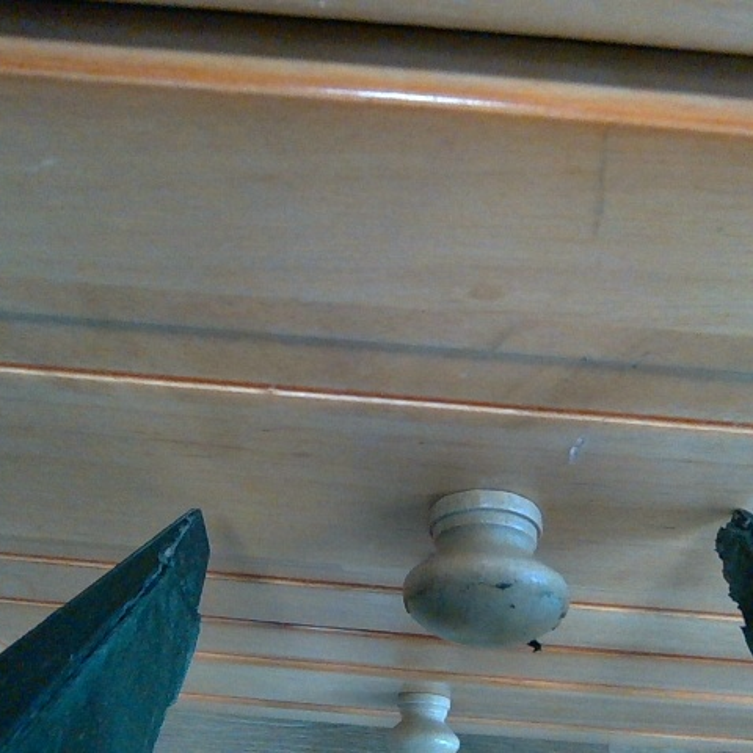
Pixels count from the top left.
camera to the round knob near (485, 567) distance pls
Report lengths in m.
0.087m
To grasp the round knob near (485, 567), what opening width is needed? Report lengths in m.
0.021m
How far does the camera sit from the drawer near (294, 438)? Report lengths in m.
0.087m
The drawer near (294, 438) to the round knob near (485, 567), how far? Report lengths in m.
0.032m
